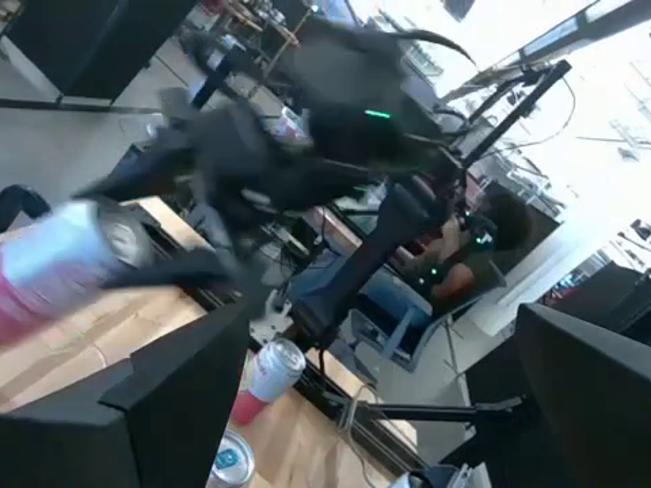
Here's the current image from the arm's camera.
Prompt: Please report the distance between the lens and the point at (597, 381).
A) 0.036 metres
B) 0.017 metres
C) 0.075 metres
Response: C

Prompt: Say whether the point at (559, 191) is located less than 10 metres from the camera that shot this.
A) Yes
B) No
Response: A

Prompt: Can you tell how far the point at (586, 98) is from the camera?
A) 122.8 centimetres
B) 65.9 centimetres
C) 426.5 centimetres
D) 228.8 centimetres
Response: C

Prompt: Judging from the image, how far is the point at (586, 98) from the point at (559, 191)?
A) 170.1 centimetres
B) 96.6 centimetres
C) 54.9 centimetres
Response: B

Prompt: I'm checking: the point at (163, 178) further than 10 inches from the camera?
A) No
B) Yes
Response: B

